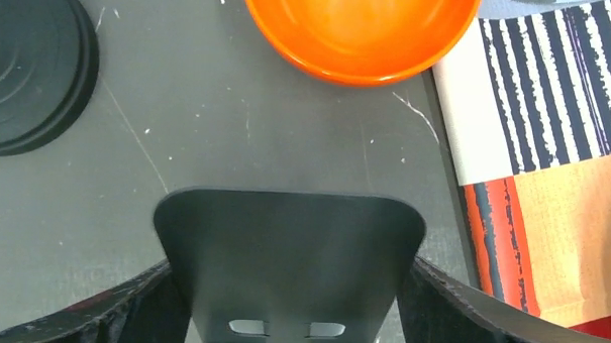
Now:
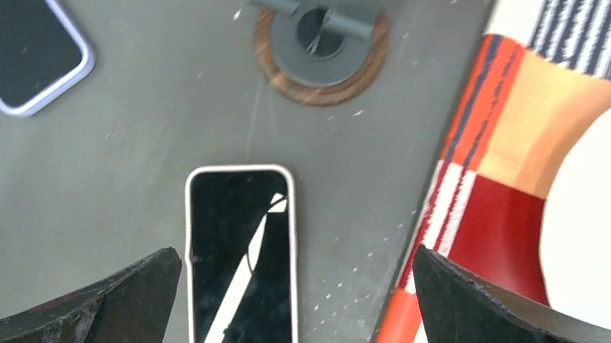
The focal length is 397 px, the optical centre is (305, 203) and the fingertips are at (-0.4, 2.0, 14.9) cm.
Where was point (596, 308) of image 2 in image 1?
out of view
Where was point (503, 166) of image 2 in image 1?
[564, 311]
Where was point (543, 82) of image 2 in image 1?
[546, 195]
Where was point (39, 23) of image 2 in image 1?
out of view
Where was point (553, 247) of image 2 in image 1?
out of view
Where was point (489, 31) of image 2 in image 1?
[465, 182]
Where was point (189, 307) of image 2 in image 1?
out of view
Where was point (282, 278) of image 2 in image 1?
out of view
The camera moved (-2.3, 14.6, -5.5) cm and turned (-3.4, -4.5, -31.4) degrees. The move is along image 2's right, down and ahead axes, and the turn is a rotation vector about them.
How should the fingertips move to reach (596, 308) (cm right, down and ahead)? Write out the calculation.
In image 1: out of view, so can't triangulate
Depth: about 24.8 cm
Right of the camera: about 18.4 cm
Down from the camera: about 6.7 cm
Offset = (right, down, depth) - fingertips = (18.4, 6.7, 24.8) - (-0.4, 2.0, 14.9) = (18.8, 4.7, 9.9) cm
Is that point where the fingertips would close? no
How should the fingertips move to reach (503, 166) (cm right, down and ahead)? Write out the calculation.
In image 1: (564, 311)
Lens distortion: small
With the camera's turn undone = (564, 311) rotated by (3.4, 4.5, 31.4) degrees = (510, 421)
Disparity in y = 421 - 166 = 255 px
Pixels from centre = 421 - 203 = 218 px
Depth = (focal length * move down - pixels from centre * move ahead) / disparity = (397 * 14.6 - 218 * (-5.5)) / 255 = (5796.2 - (-1199)) / 255 = 6995.2 / 255 = 27.4 cm
Right of the camera = (x - centre x) * depth / focal length = (503 - 305) * 27.4 / 397 = 13.7 cm
Down from the camera = (y - centre y) * depth / focal length = (166 - 203) * 27.4 / 397 = -2.6 cm
Offset = (right, down, depth) - fingertips = (13.7, -2.6, 27.4) - (-0.4, 2.0, 14.9) = (14.1, -4.6, 12.5) cm
Is that point where the fingertips would close? no
